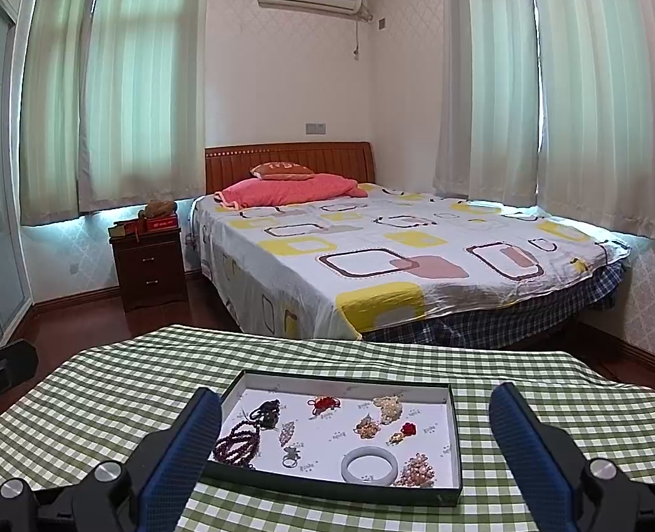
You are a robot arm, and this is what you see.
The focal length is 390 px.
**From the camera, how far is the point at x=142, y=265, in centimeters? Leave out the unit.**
218.6

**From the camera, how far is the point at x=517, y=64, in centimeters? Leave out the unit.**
162.5

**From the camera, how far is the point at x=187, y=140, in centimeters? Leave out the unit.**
239.3

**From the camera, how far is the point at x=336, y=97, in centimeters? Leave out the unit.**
295.9

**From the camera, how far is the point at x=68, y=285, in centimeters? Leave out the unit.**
228.1

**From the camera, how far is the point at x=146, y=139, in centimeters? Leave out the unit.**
230.2

